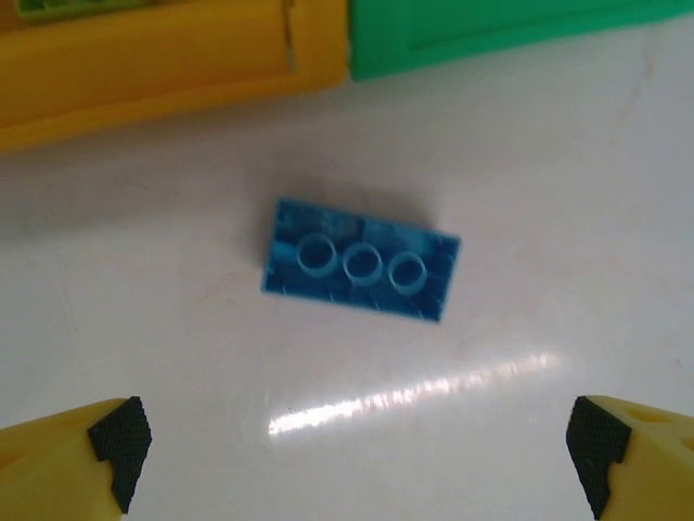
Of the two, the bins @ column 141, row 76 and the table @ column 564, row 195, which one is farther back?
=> The table
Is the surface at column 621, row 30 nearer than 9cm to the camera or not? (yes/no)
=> No
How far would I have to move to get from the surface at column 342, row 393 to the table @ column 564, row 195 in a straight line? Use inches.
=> 5in
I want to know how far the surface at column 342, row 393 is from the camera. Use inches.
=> 7in
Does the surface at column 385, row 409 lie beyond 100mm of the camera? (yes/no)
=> Yes
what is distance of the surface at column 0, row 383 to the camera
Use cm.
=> 16cm
